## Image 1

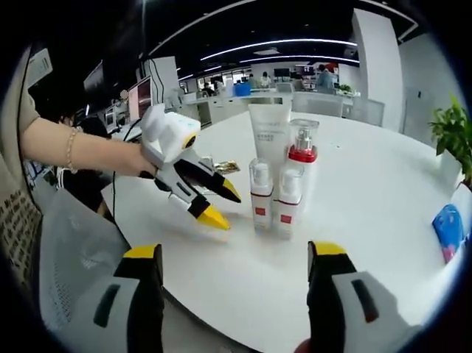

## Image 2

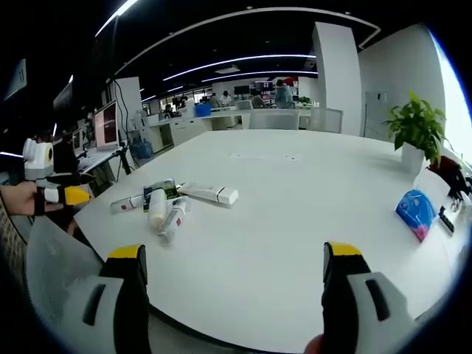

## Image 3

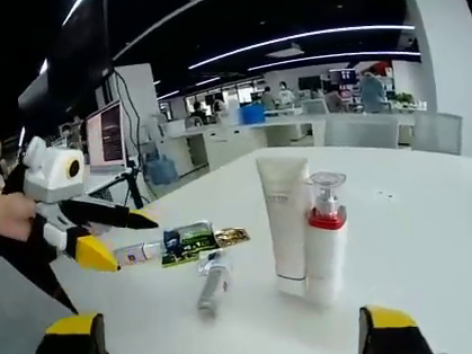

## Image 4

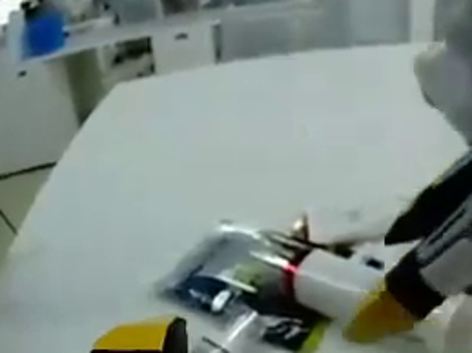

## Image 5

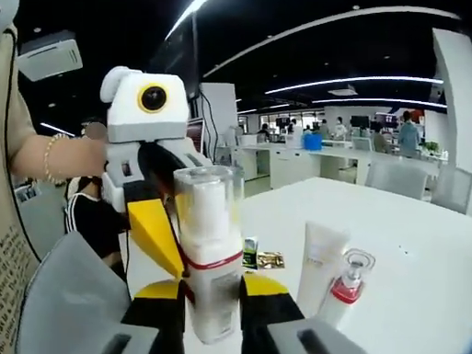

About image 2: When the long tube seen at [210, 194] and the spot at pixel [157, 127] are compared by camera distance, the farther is the spot at pixel [157, 127].
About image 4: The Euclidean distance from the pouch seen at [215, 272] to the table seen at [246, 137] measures 31 cm.
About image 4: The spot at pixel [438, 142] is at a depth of 50 cm.
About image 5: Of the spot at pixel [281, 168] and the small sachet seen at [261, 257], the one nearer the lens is the small sachet seen at [261, 257].
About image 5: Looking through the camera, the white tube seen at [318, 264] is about 20 cm away.
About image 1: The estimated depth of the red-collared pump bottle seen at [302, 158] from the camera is 18 cm.
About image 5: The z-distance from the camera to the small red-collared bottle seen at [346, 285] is 16 cm.
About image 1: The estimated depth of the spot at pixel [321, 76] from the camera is 286 cm.
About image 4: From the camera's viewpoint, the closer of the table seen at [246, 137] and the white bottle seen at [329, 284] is the white bottle.
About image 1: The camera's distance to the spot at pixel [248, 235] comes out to 24 cm.
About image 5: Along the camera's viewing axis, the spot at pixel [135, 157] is 14 cm out.
